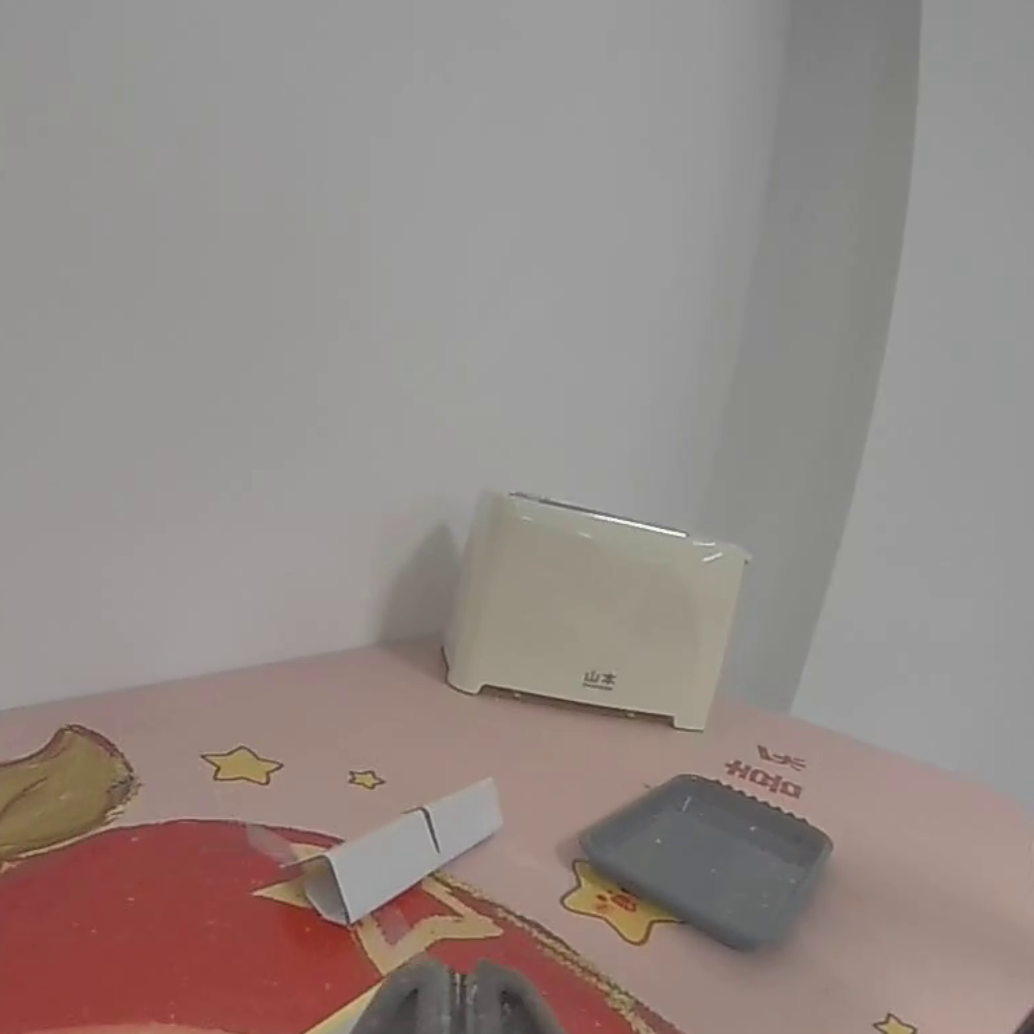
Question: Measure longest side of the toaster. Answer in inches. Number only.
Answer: 9.2

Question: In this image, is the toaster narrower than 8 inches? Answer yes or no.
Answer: yes

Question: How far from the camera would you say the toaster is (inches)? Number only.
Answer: 22.2

